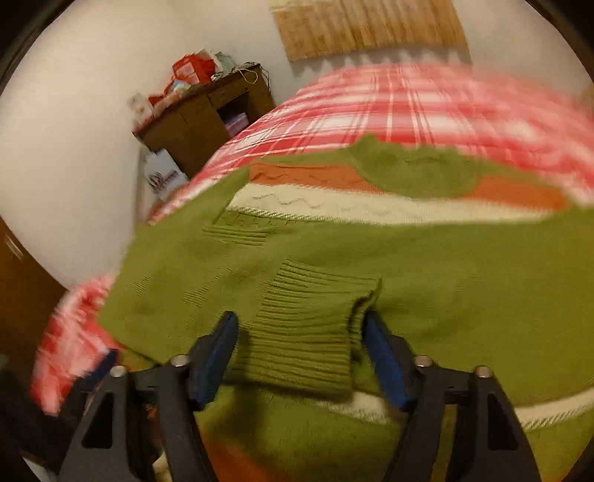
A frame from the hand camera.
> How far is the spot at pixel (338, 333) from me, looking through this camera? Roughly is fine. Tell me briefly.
0.11 m from the camera.
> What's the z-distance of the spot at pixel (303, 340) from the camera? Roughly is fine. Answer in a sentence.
The spot at pixel (303, 340) sits about 0.11 m away.
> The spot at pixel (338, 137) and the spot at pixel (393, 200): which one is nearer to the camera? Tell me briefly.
The spot at pixel (393, 200), it seems.
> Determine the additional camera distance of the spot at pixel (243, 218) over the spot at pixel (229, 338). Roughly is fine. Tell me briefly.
0.10 m.
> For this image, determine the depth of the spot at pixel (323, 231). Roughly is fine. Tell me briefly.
Maybe 0.17 m.
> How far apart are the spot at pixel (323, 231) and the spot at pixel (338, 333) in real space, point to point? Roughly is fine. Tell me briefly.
Estimated: 0.08 m.
